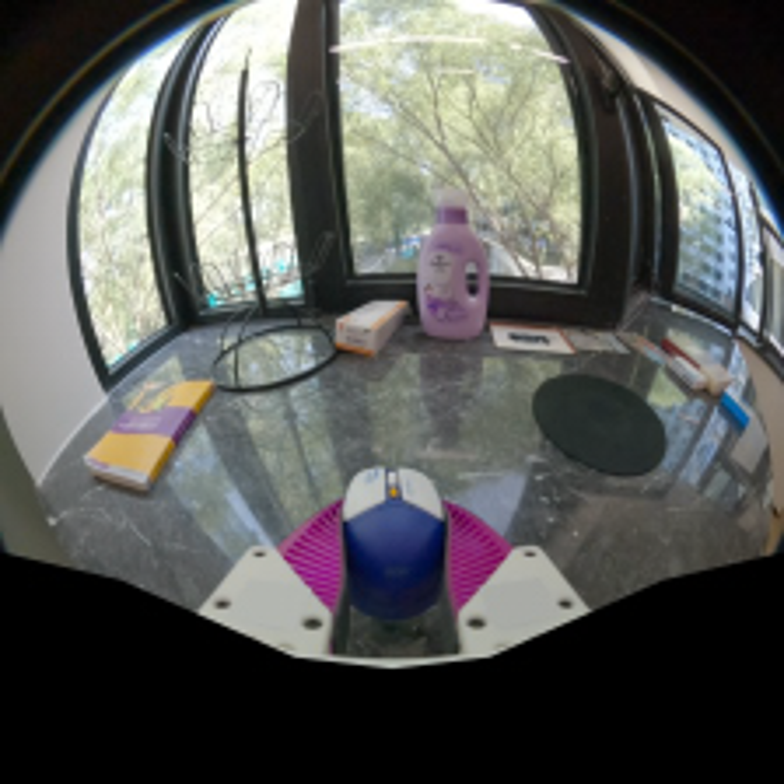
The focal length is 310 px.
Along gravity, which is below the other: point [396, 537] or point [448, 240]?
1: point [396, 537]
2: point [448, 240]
1
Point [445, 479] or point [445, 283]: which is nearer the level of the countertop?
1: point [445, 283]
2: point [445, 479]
2
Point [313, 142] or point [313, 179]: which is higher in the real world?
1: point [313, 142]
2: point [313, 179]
1
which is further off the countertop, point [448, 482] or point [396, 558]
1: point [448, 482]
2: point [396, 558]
2
